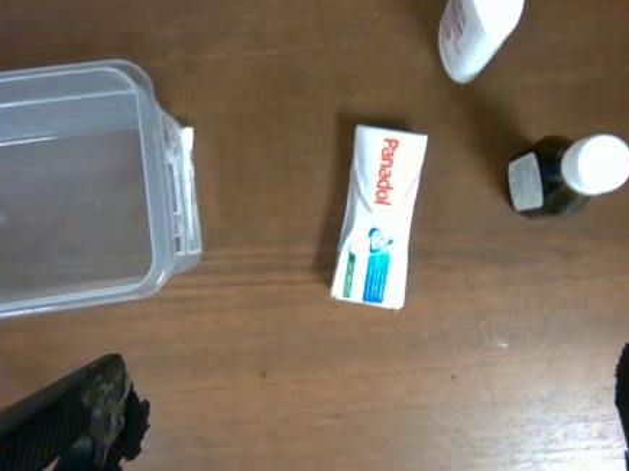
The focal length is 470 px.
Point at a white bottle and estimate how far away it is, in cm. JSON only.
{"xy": [482, 15], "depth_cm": 26.4}
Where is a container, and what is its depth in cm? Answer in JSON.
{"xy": [48, 201], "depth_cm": 35.1}
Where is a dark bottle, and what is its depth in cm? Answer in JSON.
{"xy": [566, 172], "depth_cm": 25.7}
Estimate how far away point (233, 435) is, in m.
0.342
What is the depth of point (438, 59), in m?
0.360
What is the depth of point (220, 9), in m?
0.362
